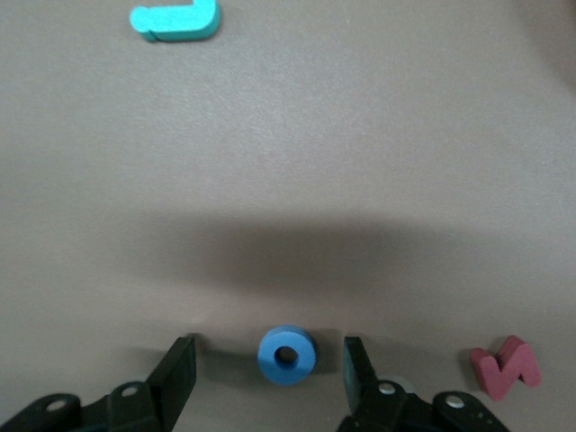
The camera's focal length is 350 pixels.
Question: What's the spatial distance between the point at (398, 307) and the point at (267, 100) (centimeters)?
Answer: 10.7

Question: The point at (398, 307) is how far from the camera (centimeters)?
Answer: 15.7

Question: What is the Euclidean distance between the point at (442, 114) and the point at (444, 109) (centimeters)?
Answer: 0.2

